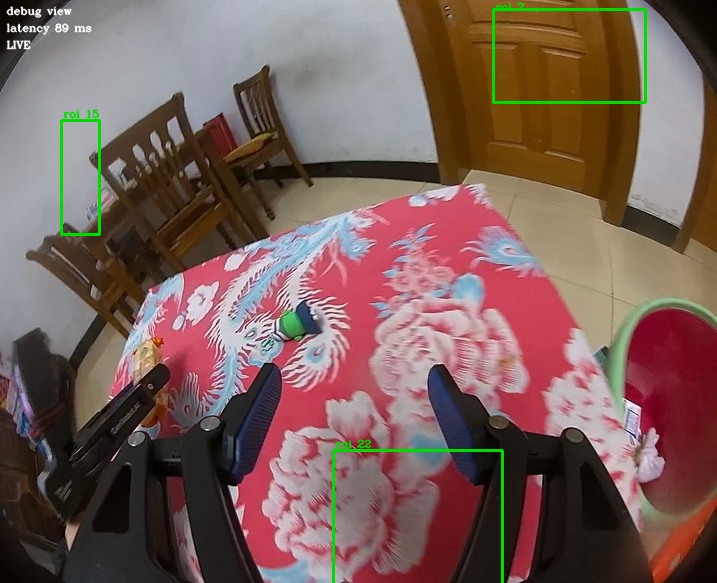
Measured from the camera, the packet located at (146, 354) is 8 inches away.
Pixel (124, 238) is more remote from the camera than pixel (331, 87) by 12 inches.
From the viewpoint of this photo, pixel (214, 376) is 10 inches away.
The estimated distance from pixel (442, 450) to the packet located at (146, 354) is 11 inches.
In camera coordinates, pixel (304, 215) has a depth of 61 inches.
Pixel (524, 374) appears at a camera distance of 6 inches.
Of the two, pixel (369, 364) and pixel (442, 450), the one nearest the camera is pixel (442, 450).
